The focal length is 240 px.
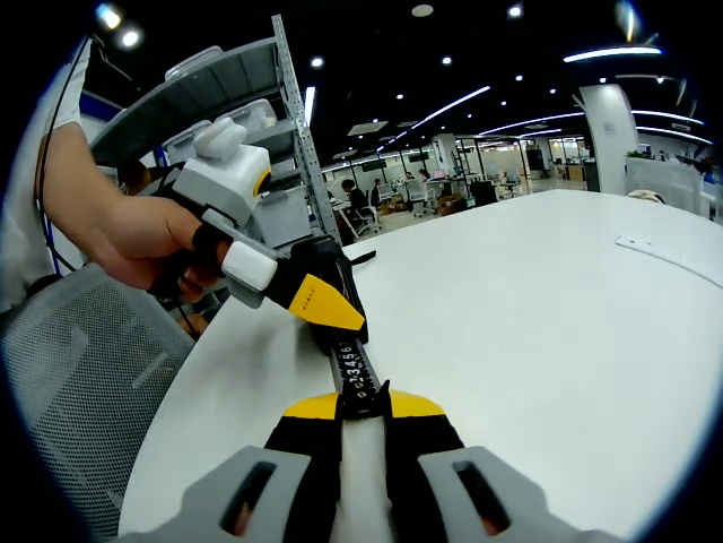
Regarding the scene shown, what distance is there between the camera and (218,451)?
0.10m

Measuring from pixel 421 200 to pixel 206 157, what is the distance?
5359mm

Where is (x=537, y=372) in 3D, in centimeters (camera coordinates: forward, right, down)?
(10.2, 9.8, 5.3)

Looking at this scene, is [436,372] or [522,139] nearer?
[436,372]

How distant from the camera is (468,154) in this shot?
16.133ft

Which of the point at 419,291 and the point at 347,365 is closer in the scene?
the point at 347,365

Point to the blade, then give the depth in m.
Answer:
(350, 367), 0.142 m

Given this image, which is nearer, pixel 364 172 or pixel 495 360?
pixel 495 360

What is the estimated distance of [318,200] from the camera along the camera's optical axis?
91.7 cm

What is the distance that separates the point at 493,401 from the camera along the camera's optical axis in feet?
0.33

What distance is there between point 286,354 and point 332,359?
0.201 ft

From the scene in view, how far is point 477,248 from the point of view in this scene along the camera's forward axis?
12.27 inches

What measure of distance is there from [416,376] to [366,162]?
6.01m

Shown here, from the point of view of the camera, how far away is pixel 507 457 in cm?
6.7

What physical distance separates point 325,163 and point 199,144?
5.89m

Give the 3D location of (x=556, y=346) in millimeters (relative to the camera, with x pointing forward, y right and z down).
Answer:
(111, 121, 43)

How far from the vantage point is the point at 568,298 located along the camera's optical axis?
0.477 feet

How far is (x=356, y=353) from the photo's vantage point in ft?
0.51
